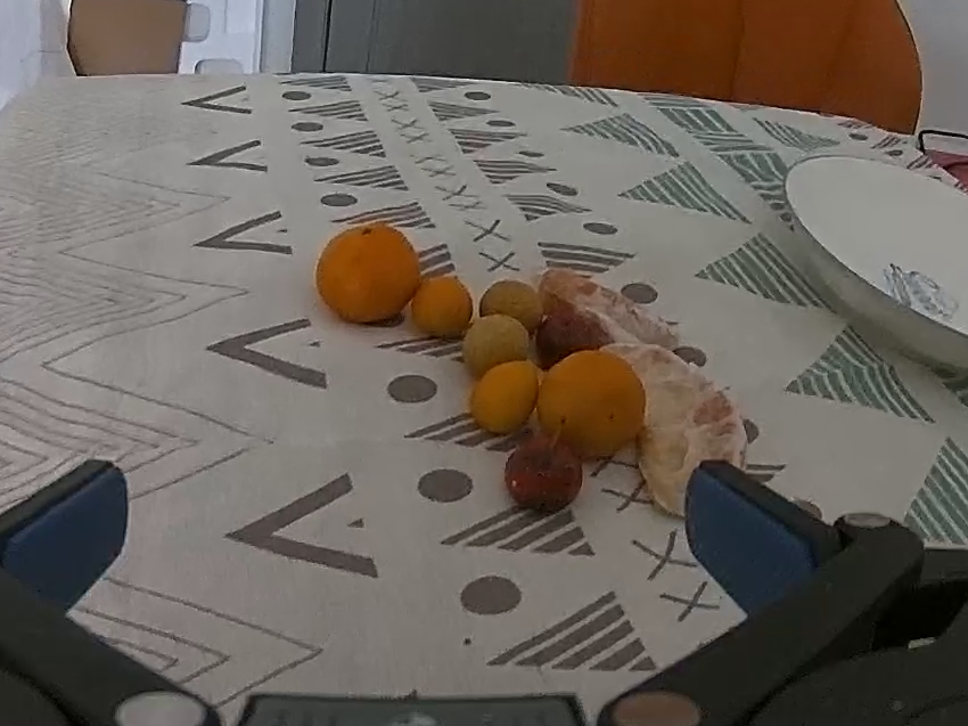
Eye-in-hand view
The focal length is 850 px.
**Question:** Say the depth of the white bowl. Report lengths in inches.
**Answer:** Roughly 18.2 inches.

**Question:** I need the width of the smaller orange @ (364, 263). Report lengths in inches.
**Answer:** Around 1.7 inches, I'd say.

**Question:** Please report the distance between the lens and the smaller orange @ (364, 263). Report lengths in inches.
**Answer:** Approximately 13.5 inches.

